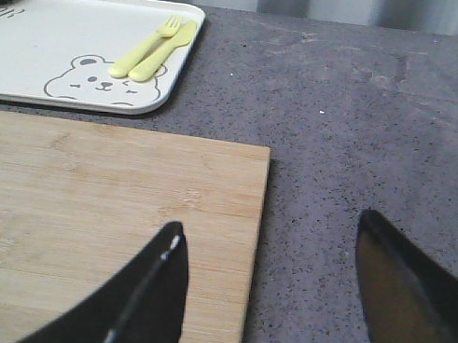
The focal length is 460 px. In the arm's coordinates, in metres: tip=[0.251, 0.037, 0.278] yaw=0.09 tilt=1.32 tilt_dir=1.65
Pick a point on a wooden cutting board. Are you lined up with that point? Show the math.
Wooden cutting board: pixel (71, 196)
Going straight down, the gripper lands: below the picture
Error right in the picture ≈ -0.138 m
Error up in the picture ≈ 0.168 m
Picture right, in the arm's axes = (cos(yaw), sin(yaw)) = (cos(0.09), sin(0.09)) = (0.996, 0.090)
Picture up, in the arm's axes = (-sin(yaw), cos(yaw)) = (-0.090, 0.996)
Move = error right × picture right + error up × picture up = -0.138 × (0.996, 0.090) + 0.168 × (-0.090, 0.996) = (-0.153, 0.155) m
Goal = tip + move = (0.251, 0.037) + (-0.153, 0.155) = (0.098, 0.192) m
Distance to move = √((-0.153)² + 0.155²) = 0.218 m
Lined up (within 0.02 m)? 0.218 ≥ 0.02, so no
